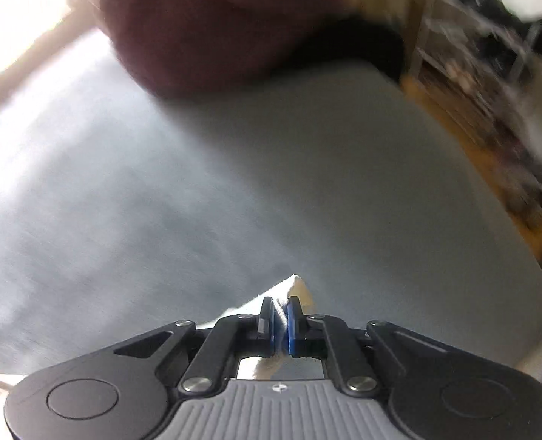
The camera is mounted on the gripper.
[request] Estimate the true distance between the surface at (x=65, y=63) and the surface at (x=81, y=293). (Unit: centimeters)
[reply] around 72.4 cm
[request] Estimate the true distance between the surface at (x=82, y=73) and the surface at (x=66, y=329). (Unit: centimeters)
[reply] around 56.3 cm
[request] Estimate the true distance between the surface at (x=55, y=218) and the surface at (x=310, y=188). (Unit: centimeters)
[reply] around 33.4 cm
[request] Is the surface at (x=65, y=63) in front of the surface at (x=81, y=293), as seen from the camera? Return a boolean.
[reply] false
